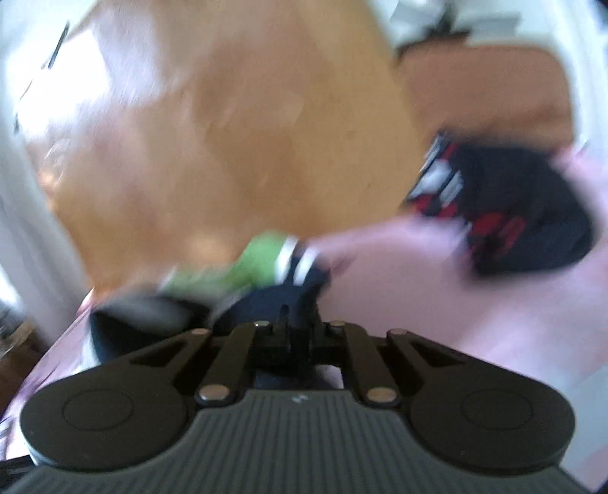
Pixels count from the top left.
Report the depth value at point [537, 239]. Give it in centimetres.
approximately 19.2 cm
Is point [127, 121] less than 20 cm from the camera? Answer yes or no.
no
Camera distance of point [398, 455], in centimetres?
approximately 3.7 cm
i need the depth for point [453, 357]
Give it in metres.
approximately 0.068 m
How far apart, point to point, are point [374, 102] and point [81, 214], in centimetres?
approximately 68.3 cm
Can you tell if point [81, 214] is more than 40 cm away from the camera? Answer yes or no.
yes
